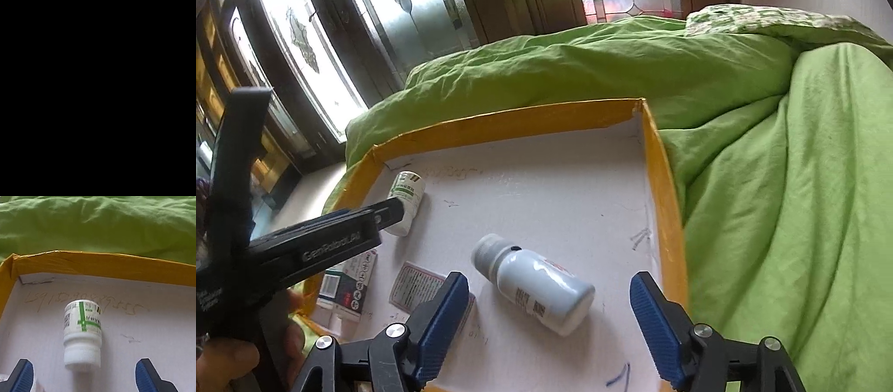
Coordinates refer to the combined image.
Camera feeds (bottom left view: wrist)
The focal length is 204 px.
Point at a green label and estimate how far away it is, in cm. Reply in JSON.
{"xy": [82, 325], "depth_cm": 16.4}
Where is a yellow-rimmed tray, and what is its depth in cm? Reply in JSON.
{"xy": [127, 264], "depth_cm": 20.5}
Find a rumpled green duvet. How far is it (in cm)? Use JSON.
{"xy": [110, 226], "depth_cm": 24.6}
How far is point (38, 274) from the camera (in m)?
0.218
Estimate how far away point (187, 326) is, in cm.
19.9
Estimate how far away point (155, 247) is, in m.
0.250
